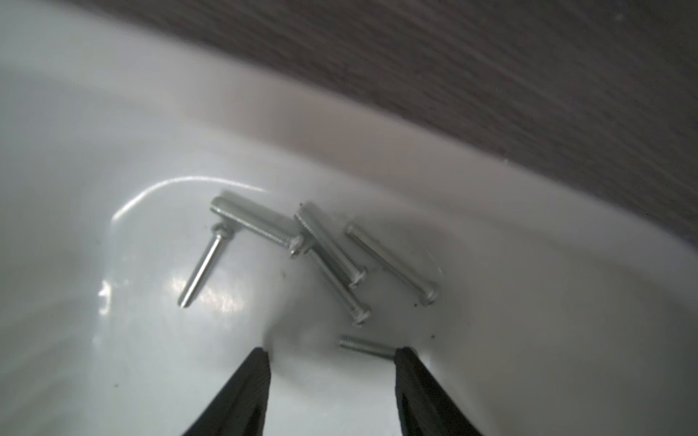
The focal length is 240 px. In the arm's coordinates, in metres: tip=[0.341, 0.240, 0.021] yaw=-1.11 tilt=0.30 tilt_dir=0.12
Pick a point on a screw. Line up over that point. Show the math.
Screw: at (427, 288)
Where the gripper would land: (337, 348)
Error right in the image ≈ 0.036 m
Error up in the image ≈ 0.025 m
Image right, in the arm's axes = (cos(yaw), sin(yaw)) = (cos(-1.11), sin(-1.11)) = (0.445, -0.896)
Image up, in the arm's axes = (-sin(yaw), cos(yaw)) = (0.896, 0.445)
Move = error right × image right + error up × image up = 0.036 × (0.445, -0.896) + 0.025 × (0.896, 0.445) = (0.038, -0.021) m
New position = tip + move = (0.341, 0.240) + (0.038, -0.021) = (0.379, 0.219) m
Length of the move = √(0.038² + (-0.021)²) = 0.043 m
Lined up before the move (within 0.02 m)? 0.043 ≥ 0.02, so no
